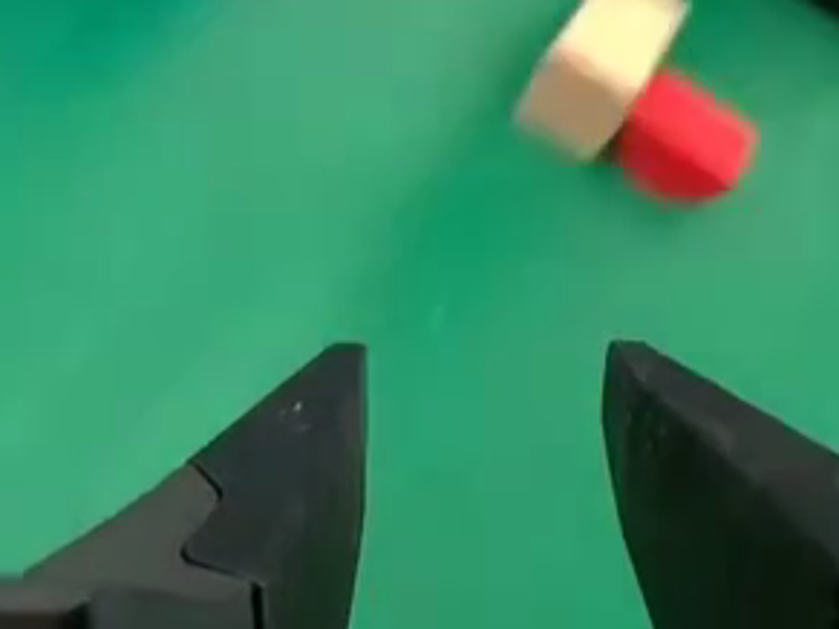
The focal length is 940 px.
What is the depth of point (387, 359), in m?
0.219
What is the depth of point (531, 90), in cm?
28.2
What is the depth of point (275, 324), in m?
0.215
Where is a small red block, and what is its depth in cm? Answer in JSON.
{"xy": [684, 139], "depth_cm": 27.6}
